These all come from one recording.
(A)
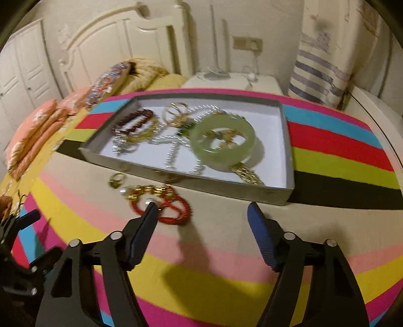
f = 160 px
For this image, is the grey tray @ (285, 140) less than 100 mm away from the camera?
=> no
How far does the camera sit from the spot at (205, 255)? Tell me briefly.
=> Its depth is about 119 mm.
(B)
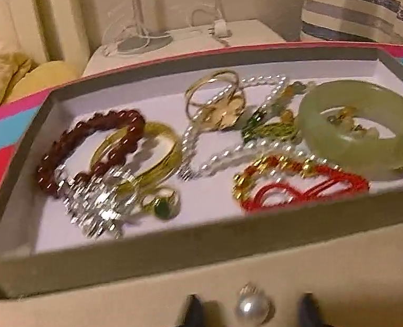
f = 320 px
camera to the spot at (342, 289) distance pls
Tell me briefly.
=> Its depth is about 121 mm.
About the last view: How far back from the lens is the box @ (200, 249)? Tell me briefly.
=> Around 131 mm.
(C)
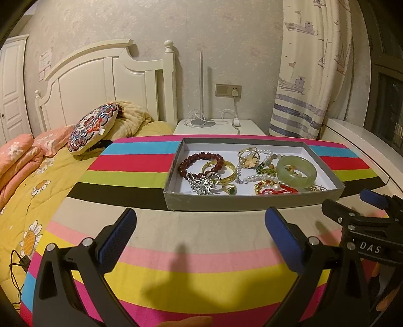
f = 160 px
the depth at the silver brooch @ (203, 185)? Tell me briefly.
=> 232 mm.
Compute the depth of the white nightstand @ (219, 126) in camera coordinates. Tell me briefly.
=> 891 mm or so.
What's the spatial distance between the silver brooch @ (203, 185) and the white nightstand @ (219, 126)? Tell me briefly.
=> Approximately 714 mm.
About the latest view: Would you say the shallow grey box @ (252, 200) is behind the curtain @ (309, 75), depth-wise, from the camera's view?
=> no
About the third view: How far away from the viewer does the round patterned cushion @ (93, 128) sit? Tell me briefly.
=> Looks like 601 mm.
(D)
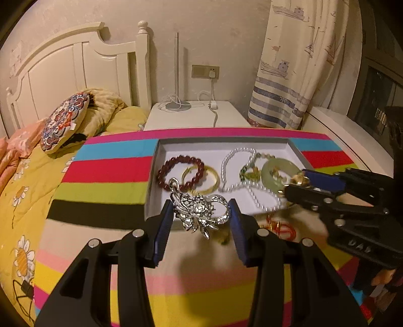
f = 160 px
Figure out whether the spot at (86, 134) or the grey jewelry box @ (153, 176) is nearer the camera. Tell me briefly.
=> The grey jewelry box @ (153, 176) is in front.
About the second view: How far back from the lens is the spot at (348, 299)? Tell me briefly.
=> It's 117 mm away.
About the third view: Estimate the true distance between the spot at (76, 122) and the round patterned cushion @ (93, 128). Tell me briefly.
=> About 698 mm, straight-line.
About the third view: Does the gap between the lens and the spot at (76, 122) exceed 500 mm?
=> yes
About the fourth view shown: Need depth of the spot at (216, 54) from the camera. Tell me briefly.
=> I'd estimate 780 mm.
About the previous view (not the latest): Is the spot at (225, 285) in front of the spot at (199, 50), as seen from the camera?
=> yes
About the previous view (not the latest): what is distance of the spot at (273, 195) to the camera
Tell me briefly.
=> Around 180 mm.
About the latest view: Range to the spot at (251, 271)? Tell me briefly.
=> Its depth is about 146 mm.
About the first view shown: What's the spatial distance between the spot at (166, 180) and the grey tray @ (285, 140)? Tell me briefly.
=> Straight line: 145 mm.
